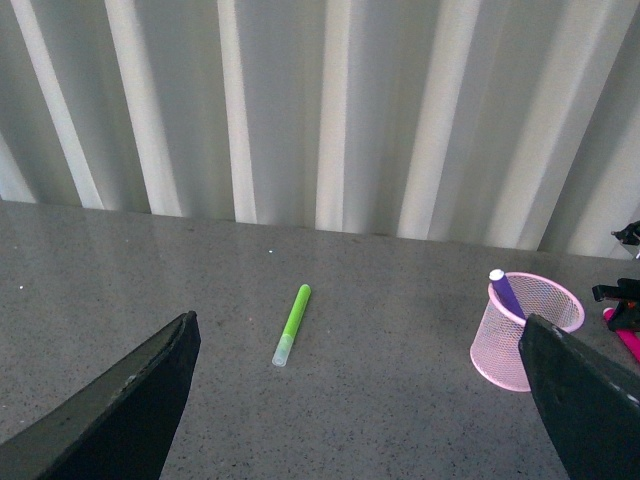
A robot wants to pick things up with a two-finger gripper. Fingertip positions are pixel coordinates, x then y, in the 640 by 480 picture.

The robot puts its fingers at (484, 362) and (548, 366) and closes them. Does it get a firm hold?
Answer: No

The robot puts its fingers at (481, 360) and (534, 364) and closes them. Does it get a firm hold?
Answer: No

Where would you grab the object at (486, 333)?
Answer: [[483, 314], [530, 302]]

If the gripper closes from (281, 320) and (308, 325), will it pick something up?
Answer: Yes

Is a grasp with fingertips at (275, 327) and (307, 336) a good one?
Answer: Yes

